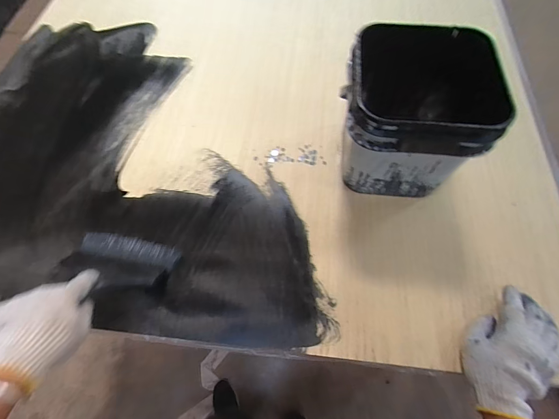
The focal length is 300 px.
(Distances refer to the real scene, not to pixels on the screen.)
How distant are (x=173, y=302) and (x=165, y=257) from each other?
76 mm

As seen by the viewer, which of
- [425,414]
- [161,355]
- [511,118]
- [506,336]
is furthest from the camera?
[161,355]

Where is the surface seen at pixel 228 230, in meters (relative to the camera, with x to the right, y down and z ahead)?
(-0.091, 0.038, 0.536)

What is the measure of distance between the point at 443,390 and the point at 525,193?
2.957 ft

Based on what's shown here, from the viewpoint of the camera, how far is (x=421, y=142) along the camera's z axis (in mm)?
401

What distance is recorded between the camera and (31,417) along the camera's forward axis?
1155 mm

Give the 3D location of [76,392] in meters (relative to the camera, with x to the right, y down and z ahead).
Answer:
(-0.821, 0.740, 1.219)

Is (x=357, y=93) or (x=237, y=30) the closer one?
(x=357, y=93)

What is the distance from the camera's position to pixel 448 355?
1.466ft

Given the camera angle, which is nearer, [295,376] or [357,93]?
[357,93]

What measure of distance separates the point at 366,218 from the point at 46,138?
670 mm

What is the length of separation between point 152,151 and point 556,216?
30.53 inches

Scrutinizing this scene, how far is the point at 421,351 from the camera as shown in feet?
1.480

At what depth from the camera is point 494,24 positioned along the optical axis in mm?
755

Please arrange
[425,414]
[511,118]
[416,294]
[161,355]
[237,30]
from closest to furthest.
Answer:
[511,118]
[416,294]
[237,30]
[425,414]
[161,355]

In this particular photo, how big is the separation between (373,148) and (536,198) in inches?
14.97

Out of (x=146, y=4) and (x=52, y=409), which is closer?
(x=146, y=4)

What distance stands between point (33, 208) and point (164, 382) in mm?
972

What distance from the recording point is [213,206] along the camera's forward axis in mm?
560

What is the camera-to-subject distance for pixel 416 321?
470 millimetres

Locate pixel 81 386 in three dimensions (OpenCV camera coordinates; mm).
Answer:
(-806, 722, 1229)

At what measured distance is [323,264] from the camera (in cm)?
51.0

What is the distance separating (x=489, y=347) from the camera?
412mm
